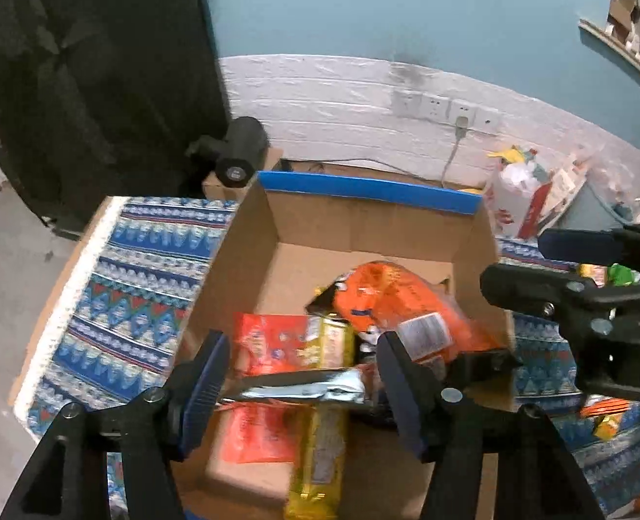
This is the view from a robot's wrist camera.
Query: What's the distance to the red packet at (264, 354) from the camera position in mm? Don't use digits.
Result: Two hundred fifty-seven millimetres
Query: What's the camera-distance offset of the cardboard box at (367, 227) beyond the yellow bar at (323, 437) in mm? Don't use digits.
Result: One hundred sixteen millimetres
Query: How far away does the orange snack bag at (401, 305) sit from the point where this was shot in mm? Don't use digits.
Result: One hundred seventy-two millimetres
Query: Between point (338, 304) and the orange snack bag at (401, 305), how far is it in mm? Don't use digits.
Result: Sixty-eight millimetres
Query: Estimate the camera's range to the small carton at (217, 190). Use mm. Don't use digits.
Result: Eight hundred sixteen millimetres
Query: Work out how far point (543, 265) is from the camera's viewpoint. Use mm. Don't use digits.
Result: Three hundred thirty-seven millimetres
